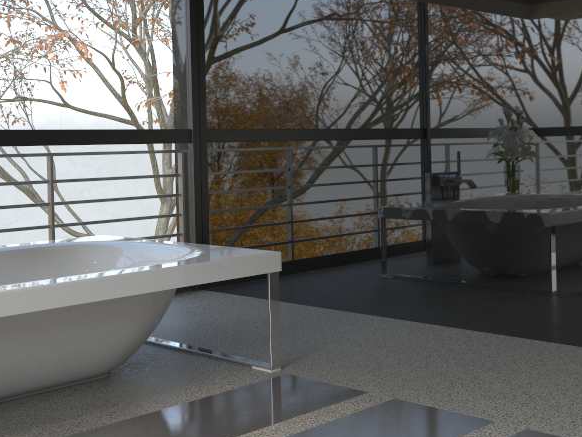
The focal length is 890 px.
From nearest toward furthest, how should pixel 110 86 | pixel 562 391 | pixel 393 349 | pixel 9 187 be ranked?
pixel 562 391 < pixel 393 349 < pixel 9 187 < pixel 110 86

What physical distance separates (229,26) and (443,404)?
10.4ft

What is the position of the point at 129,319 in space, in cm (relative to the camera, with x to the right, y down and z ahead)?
(-64, 40, 355)

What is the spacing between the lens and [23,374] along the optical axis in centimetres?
332

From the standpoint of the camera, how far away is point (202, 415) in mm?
3213

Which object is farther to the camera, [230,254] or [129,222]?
[129,222]

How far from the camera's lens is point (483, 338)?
14.3ft

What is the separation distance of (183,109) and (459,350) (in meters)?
6.67

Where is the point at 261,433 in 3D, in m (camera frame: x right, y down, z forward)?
(-0.10, 0.71, 3.01)

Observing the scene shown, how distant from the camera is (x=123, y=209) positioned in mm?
7372

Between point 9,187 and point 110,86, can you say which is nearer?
point 9,187

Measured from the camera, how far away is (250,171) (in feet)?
18.4

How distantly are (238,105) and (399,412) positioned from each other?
289 centimetres

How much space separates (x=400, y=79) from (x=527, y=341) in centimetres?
149

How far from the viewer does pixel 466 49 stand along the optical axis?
4439 mm

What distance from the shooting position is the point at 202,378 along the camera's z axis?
146 inches

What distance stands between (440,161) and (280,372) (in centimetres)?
149

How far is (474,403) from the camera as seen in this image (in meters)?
3.31

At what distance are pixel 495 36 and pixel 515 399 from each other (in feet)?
6.04

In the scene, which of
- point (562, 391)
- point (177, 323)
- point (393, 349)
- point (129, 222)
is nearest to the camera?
point (562, 391)

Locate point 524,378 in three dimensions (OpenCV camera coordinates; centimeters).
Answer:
(93, 64, 364)

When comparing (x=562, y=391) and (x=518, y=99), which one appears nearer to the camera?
(x=562, y=391)

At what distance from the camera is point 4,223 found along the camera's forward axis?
637cm
